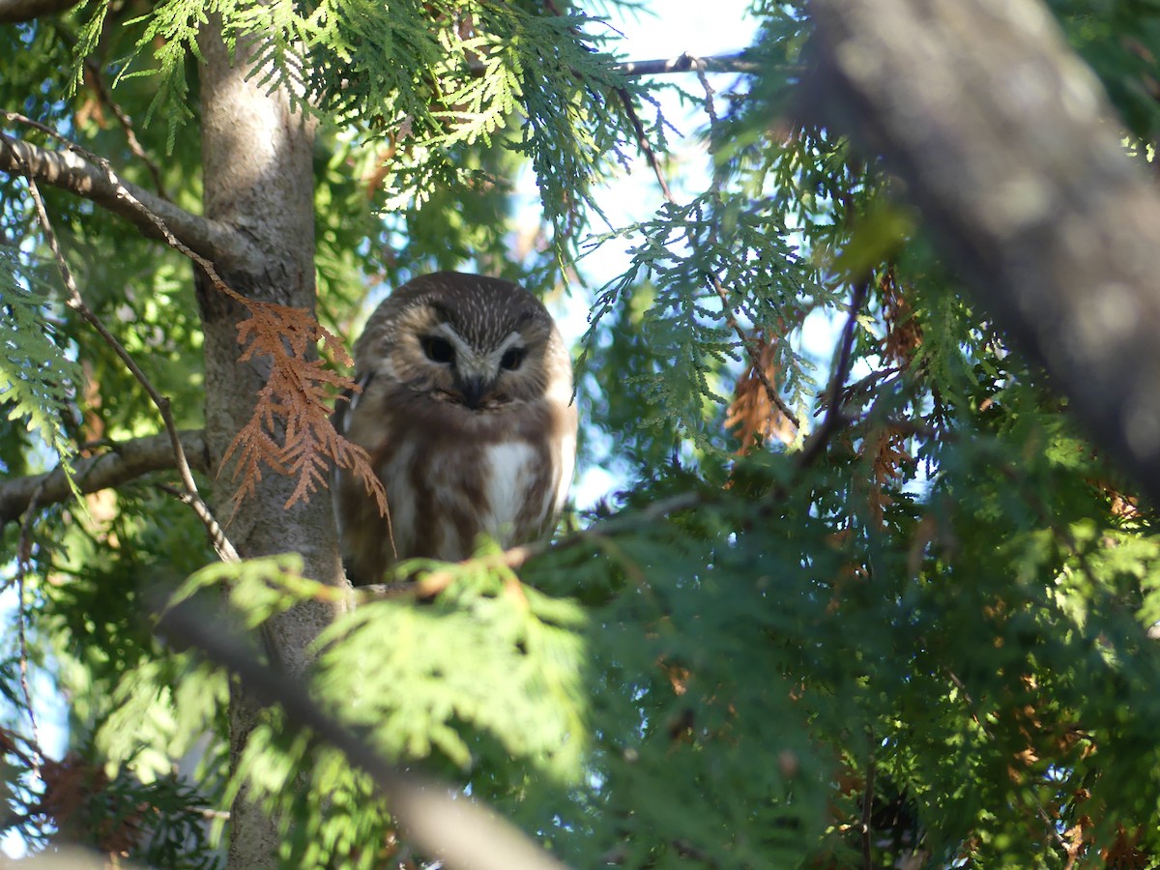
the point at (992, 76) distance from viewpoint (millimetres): 514
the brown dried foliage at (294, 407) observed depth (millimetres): 743
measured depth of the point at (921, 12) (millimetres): 518
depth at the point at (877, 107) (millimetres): 520
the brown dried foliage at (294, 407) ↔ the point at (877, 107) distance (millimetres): 319
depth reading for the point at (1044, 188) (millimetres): 508
